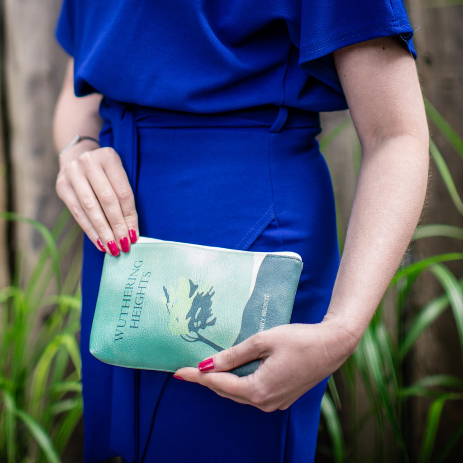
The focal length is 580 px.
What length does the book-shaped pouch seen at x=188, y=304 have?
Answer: ~20.0 centimeters
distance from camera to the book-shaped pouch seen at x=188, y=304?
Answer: ~55.4 centimeters
